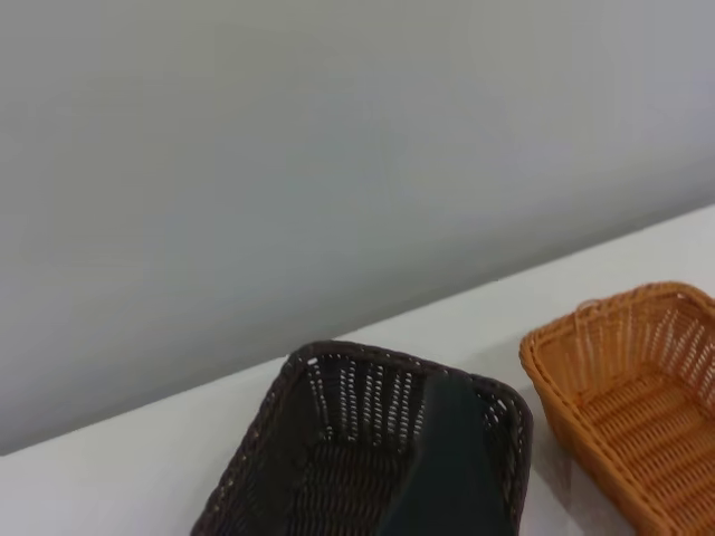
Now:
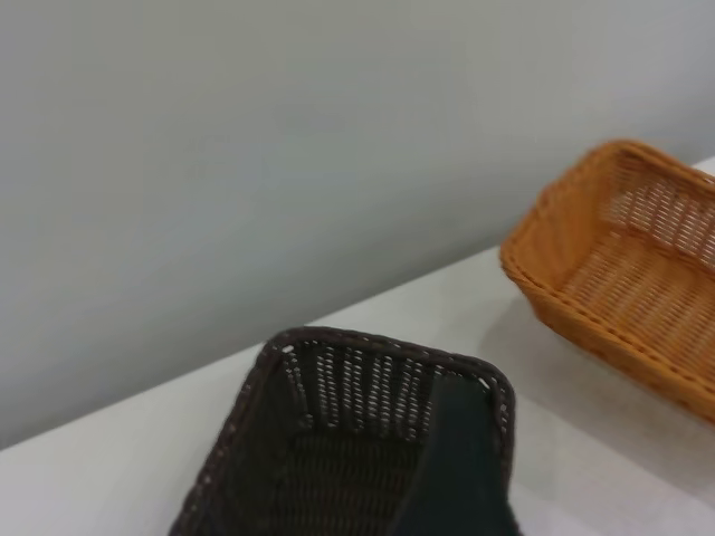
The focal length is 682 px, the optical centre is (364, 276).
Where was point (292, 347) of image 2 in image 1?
[316, 360]
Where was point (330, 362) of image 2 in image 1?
[352, 376]
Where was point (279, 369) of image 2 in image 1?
[303, 380]
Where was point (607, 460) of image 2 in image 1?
hidden
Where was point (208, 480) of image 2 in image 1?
[231, 483]
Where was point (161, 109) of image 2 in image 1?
[205, 128]
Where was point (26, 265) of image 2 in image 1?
[70, 268]
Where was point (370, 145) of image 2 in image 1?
[401, 168]
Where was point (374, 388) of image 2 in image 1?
[394, 403]
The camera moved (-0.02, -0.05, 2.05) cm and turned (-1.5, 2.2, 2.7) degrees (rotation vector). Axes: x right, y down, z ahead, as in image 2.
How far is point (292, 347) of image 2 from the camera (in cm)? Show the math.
Same point in image 1: (316, 360)
Lens distortion: small
Corrected for the turn = (316, 360) rotated by (1.5, -2.2, -2.7) degrees = (293, 345)
Shift in y = 345 - 347 = -2 px, too small to triangulate
Depth by eye: about 56.0 cm
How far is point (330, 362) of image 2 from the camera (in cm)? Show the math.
Same point in image 1: (352, 376)
Lens distortion: small
Corrected for the turn = (352, 376) rotated by (1.5, -2.2, -2.7) degrees = (330, 359)
Shift in y = 359 - 362 = -3 px, too small to triangulate
Depth by eye: about 57.1 cm
